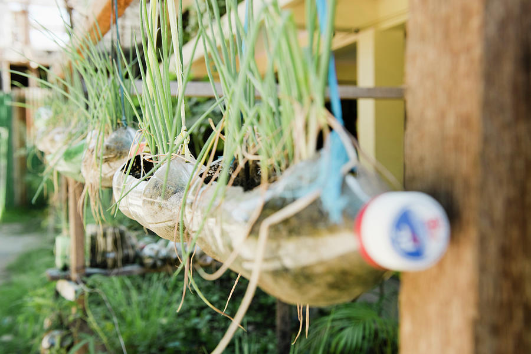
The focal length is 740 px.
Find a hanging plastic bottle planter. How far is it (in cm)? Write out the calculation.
Location: (300, 234)
Endpoints: (120, 205), (443, 248)
Apparent span = √((443 − 120)² + (248 − 205)²) = 326 px
Physical span ≈ 12.3 cm
Distance from the camera = focal length × physical span / apparent span = 740 × 12.3 / 326 = 27.9 cm
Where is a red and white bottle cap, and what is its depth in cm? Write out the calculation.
Location: (402, 231)
Endpoints: (355, 230), (448, 232)
Apparent span = √((448 − 355)² + (232 − 230)²) = 93 px
Physical span ≈ 3.4 cm
Distance from the camera = focal length × physical span / apparent span = 740 × 3.4 / 93 = 27.1 cm
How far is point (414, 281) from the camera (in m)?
0.279
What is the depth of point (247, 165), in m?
0.310
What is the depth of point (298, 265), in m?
0.278
